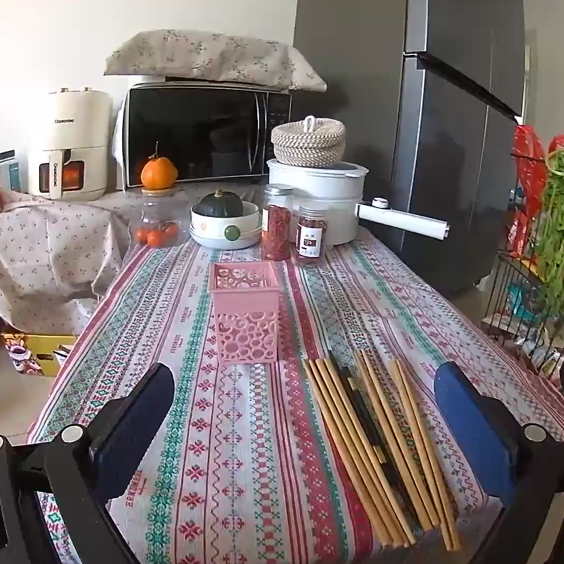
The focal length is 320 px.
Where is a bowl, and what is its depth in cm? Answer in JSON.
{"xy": [232, 229], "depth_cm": 60.7}
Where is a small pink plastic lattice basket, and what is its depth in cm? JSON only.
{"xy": [243, 288], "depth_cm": 32.2}
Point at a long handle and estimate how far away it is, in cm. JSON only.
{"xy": [420, 224], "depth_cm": 65.5}
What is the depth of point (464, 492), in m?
0.21
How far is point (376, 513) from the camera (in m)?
0.19
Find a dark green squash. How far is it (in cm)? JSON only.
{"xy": [223, 203], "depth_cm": 66.5}
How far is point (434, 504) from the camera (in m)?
0.20
